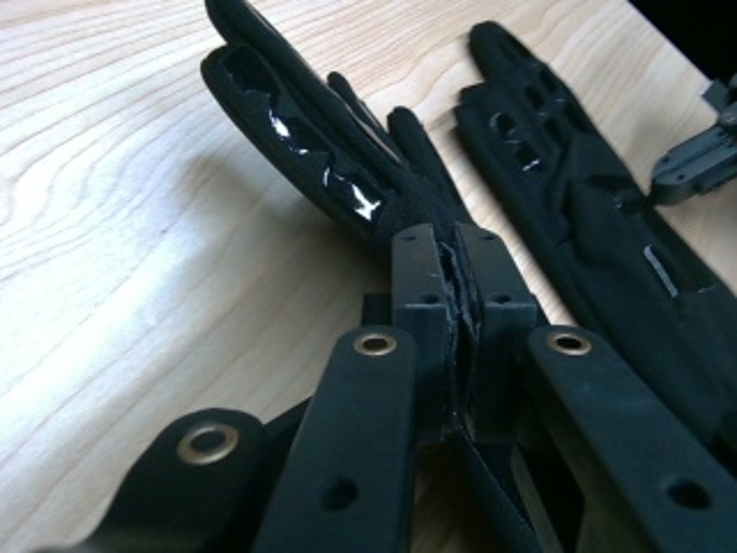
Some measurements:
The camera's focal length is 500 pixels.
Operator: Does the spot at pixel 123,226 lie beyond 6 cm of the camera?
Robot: Yes
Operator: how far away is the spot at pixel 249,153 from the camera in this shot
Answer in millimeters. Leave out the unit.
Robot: 174
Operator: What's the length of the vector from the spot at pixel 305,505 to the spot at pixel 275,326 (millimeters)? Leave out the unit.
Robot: 103
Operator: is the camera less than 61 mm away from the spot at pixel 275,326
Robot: No
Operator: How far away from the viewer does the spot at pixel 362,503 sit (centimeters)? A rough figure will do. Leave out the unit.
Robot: 5
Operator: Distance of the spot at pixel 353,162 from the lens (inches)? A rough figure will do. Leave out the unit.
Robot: 6
